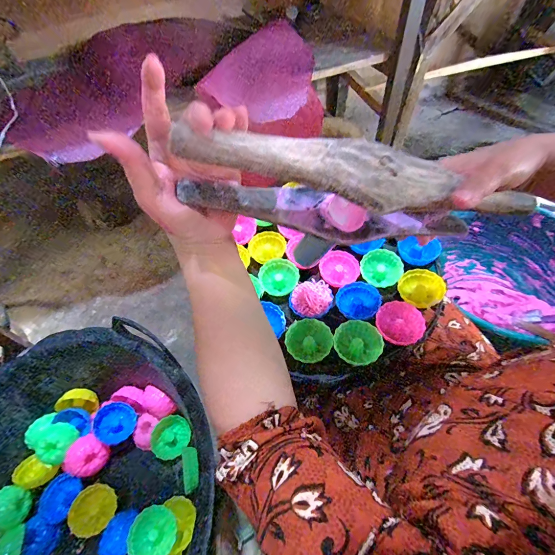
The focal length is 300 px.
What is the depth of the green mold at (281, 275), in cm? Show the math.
Opposite edges: (257, 277), (299, 277)
Physical span ≈ 6.6 cm
Span in pixels = 299 − 257 = 42 px
Depth = focal length × physical span ÷ span in pixels = 300 × 6.6 ÷ 42 = 47.1 cm
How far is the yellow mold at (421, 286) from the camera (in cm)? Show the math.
Opposite edges: (397, 289), (446, 289)
Physical span ≈ 7.2 cm
Span in pixels = 446 − 397 = 49 px
Depth = focal length × physical span ÷ span in pixels = 300 × 7.2 ÷ 49 = 44.1 cm
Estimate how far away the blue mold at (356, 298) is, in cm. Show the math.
Opposite edges: (335, 300), (382, 300)
Physical span ≈ 6.8 cm
Span in pixels = 382 − 335 = 47 px
Depth = focal length × physical span ÷ span in pixels = 300 × 6.8 ÷ 47 = 43.4 cm
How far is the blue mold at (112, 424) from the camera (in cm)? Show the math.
Opposite edges: (92, 423), (136, 423)
Physical span ≈ 7.2 cm
Span in pixels = 136 − 92 = 44 px
Depth = focal length × physical span ÷ span in pixels = 300 × 7.2 ÷ 44 = 49.1 cm
